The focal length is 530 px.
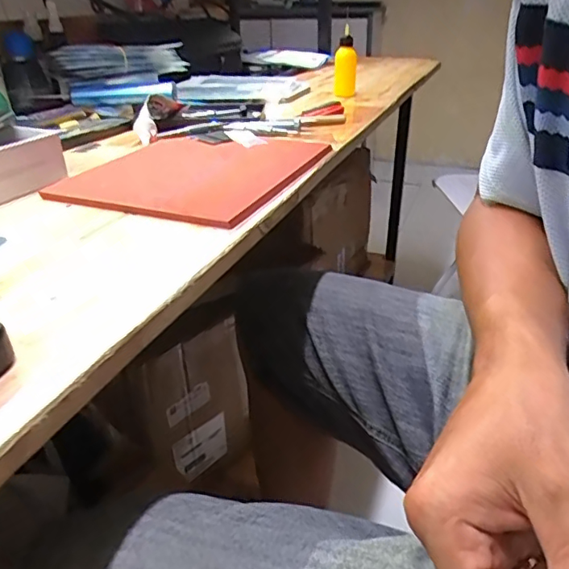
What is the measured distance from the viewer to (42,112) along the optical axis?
0.683 metres

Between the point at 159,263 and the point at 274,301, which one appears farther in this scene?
the point at 274,301

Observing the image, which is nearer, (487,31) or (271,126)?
(271,126)

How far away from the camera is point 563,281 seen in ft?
1.036

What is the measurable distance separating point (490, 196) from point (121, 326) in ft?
1.048

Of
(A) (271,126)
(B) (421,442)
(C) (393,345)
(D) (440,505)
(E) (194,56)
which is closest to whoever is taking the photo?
(D) (440,505)

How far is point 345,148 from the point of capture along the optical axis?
61.8 centimetres

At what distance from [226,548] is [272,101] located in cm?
65.7

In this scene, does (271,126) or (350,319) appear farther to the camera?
(271,126)

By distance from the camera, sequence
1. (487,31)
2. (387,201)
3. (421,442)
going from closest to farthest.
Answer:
(421,442)
(387,201)
(487,31)

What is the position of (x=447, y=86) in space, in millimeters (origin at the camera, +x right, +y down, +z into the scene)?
(572, -694, 1846)

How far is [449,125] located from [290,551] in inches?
80.05

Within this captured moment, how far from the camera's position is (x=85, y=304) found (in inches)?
16.55

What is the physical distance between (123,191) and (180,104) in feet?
1.024

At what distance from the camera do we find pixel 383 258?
153.3 cm

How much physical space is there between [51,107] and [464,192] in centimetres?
95.1

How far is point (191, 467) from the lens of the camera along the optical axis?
83.1 cm

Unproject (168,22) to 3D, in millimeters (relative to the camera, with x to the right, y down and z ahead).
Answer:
(-243, -549, 1106)

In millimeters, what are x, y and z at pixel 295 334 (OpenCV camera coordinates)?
(11, 52, 550)

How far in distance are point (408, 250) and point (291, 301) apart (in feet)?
5.665

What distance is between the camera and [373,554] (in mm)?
300

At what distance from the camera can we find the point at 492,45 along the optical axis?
1.794 m

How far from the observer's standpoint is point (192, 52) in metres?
1.079
